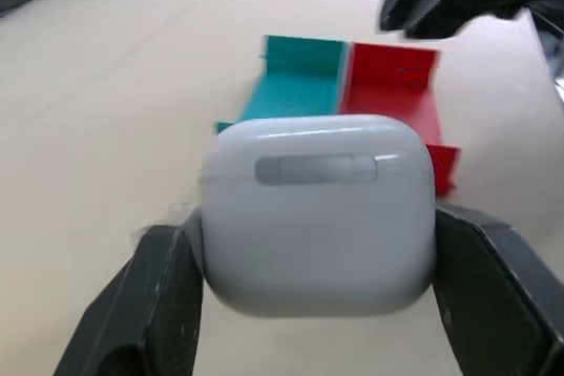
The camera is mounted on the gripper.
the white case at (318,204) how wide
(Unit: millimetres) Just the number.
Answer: 49
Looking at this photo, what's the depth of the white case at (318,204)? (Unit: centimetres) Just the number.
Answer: 8.5
